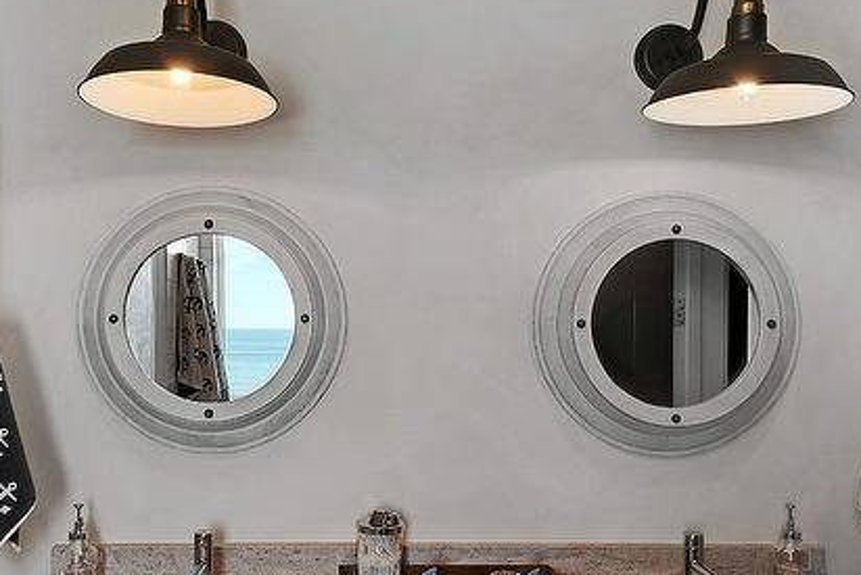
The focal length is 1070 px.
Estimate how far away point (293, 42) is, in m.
2.44
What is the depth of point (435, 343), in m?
2.44
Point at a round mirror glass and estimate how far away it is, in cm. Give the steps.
Location: (210, 318)
Edges: (134, 274), (285, 360)
Apparent size = sqrt((285 - 134)**2 + (360 - 274)**2) = 174 px
Real size ~ 39.0 cm
Distance from the camera = focal length * real size / apparent size = 1070 * 39.0 / 174 = 239.8 cm
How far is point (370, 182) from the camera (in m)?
2.44
